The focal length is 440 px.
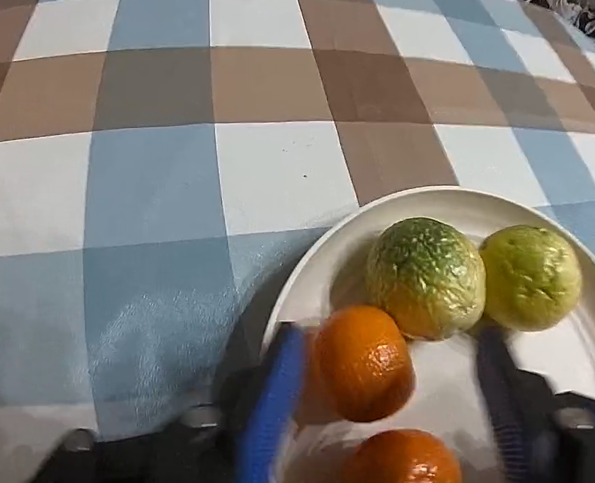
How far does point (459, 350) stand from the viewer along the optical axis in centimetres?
19.9

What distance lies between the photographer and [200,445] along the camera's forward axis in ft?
0.252

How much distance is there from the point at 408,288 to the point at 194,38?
218mm

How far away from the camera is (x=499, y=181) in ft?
0.865

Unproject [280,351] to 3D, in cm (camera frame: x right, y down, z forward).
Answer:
(-0.5, 2.8, 11.0)

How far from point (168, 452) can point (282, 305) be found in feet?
0.319

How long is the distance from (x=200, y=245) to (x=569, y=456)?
0.574ft

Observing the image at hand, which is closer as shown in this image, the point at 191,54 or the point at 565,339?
the point at 565,339

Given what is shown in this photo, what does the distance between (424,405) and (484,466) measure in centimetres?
4.4

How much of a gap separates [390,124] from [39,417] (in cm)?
25.4

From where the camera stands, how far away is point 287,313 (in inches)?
6.83

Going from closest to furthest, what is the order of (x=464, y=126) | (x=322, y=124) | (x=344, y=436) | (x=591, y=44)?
1. (x=344, y=436)
2. (x=322, y=124)
3. (x=464, y=126)
4. (x=591, y=44)

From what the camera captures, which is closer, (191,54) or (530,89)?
(191,54)

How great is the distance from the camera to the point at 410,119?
0.892 ft

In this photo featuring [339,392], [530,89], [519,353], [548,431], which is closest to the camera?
[548,431]

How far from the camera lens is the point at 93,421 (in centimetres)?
15.7

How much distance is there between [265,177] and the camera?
228mm

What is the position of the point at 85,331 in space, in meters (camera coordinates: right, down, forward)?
(-0.095, 0.039, 0.173)

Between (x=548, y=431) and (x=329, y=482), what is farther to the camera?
(x=329, y=482)

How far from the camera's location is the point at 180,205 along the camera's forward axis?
210mm

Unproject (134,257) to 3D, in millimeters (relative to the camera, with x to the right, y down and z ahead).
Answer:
(-76, 8, 193)

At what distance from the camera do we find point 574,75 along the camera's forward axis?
0.372 meters

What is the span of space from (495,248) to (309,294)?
0.090m
